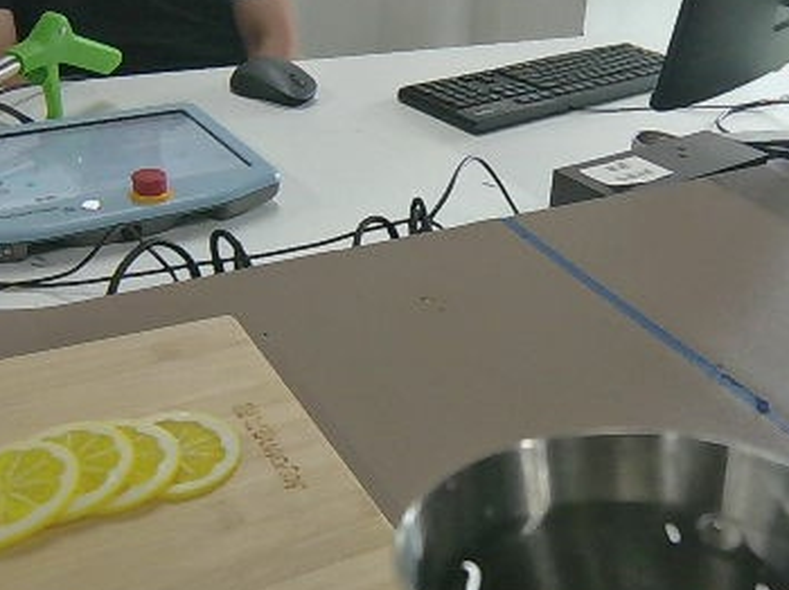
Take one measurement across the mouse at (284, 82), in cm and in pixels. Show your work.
True span ≈ 9.6 cm
Endpoints: (234, 71), (316, 89)
Span in pixels = sqrt((316 - 234)^2 + (89 - 71)^2) = 84 px
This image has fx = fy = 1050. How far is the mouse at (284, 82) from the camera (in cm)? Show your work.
Depth = focal length * true span / span in pixels = 1050 * 9.6 / 84 = 120.0 cm
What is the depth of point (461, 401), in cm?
55.7
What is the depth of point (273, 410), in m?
0.503
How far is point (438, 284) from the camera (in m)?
0.668
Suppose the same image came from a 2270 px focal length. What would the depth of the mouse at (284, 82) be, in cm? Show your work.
Depth = focal length * true span / span in pixels = 2270 * 9.6 / 84 = 259.4 cm
